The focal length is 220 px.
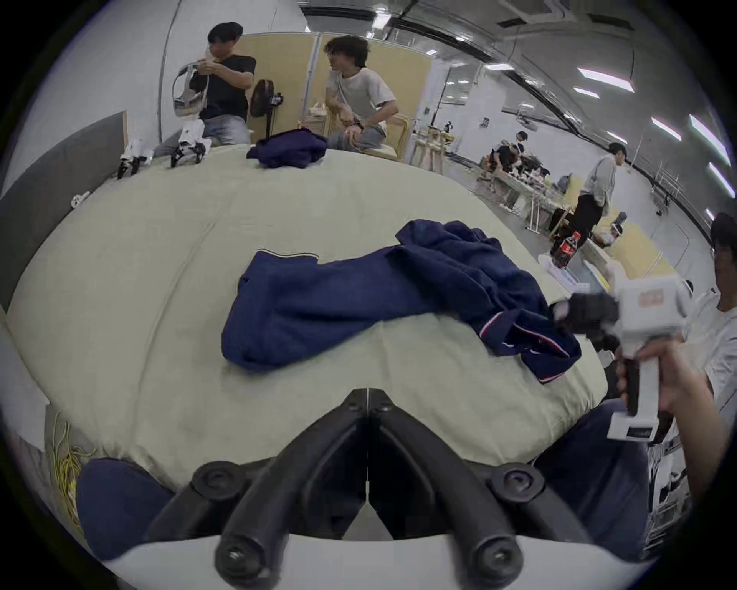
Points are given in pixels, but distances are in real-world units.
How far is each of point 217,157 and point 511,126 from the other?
8894 millimetres

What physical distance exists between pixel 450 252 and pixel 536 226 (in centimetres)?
354.7

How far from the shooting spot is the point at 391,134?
53.30 inches

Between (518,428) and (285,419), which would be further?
(518,428)

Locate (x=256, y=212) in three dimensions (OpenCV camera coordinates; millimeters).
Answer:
(-220, -164, 375)

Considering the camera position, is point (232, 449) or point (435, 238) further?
point (435, 238)

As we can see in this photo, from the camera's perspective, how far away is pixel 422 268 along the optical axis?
29.1cm

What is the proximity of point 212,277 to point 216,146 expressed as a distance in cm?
125.7

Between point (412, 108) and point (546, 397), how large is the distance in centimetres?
217.7

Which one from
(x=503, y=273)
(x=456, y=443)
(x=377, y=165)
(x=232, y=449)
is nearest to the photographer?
(x=232, y=449)

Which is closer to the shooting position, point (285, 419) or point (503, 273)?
point (285, 419)

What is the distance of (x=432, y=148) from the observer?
266.0 cm

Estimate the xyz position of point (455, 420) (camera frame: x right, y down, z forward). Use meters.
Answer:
(0.094, 0.133, 0.199)

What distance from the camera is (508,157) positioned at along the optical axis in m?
3.256

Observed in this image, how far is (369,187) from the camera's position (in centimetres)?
58.1

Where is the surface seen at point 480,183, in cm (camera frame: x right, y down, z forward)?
(238.4, -238.3, 384.5)

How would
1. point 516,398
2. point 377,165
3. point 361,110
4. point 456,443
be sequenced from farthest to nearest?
1. point 361,110
2. point 377,165
3. point 516,398
4. point 456,443

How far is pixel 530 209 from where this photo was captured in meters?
2.743

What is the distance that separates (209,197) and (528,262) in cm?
87.2

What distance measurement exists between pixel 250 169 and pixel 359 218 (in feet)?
1.412

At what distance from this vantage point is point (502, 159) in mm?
3329

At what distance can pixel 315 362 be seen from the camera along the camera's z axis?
0.215 metres

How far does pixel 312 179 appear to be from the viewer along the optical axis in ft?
1.768
